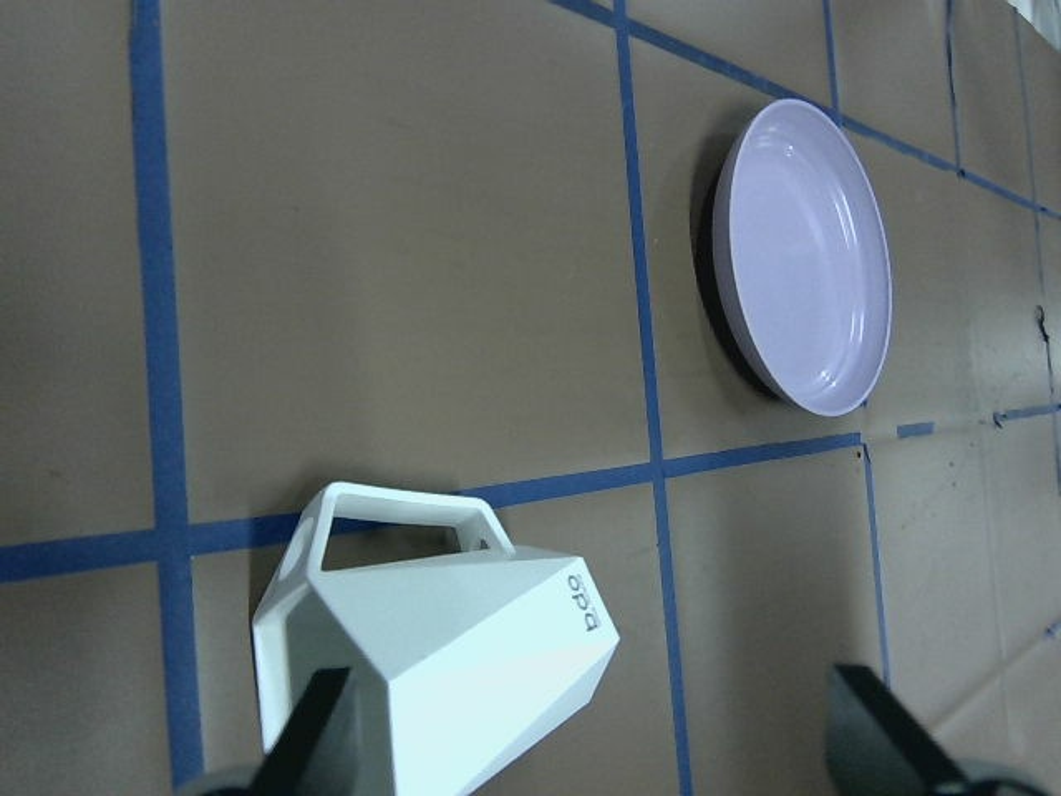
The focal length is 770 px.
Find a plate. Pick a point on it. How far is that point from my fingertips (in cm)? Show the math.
Where the fingertips would meet: pixel (594, 676), depth ≈ 16.0 cm
Plate: pixel (801, 247), depth ≈ 50.9 cm
Forward = object depth - fingertip depth = 50.9 - 16.0 = 34.9 cm
Right of the fingertips ≈ 16.3 cm
Down from the fingertips ≈ -15.7 cm
Straight-line distance = √(forward² + right² + down²) = √(34.9² + 16.3² + (-15.7)²) = 41.6 cm
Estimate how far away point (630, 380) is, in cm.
39.1
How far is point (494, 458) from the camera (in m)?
0.327
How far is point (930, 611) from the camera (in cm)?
62.0
